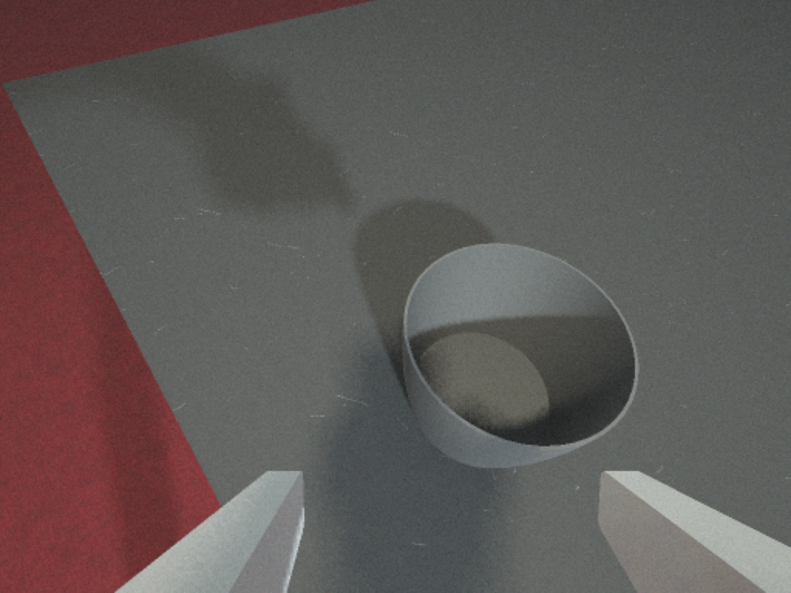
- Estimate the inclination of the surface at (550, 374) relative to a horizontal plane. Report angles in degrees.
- 77 deg.
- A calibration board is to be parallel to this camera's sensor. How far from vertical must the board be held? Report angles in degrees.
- 54 deg.
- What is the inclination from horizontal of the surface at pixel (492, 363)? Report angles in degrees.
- 0 deg.
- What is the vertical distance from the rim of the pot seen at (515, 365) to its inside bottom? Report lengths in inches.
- 3.4 in.
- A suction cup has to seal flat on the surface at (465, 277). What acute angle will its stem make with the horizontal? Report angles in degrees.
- 6 deg.
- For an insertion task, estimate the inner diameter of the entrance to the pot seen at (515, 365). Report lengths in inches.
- 4.8 in.
